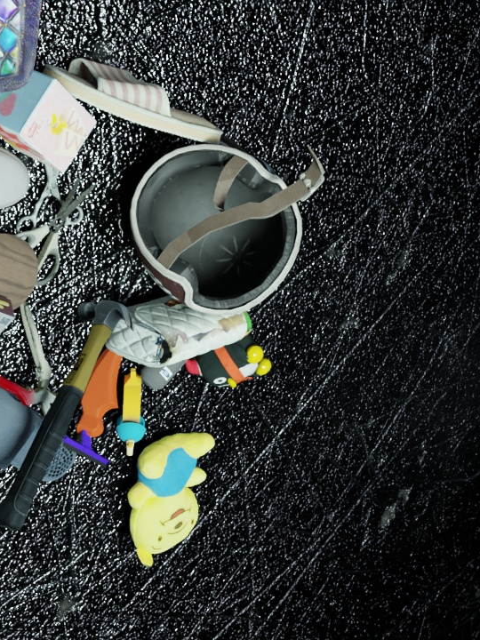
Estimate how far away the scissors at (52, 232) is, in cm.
108.1
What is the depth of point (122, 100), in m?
1.02
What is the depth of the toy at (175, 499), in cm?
135.1
